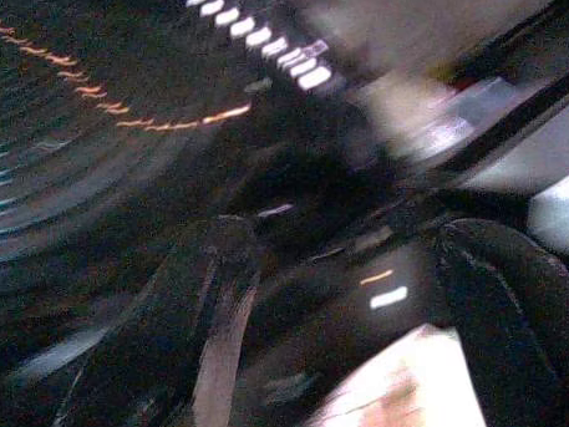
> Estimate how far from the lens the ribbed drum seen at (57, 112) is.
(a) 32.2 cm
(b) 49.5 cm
b
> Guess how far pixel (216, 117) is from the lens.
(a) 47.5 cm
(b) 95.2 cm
a
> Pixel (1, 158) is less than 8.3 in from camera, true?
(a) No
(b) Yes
a
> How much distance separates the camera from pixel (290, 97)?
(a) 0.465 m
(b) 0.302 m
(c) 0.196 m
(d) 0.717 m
a
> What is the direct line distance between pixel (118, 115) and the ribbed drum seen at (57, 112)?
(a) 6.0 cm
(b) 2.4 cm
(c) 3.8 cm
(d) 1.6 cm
a
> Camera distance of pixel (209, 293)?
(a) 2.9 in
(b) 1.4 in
a
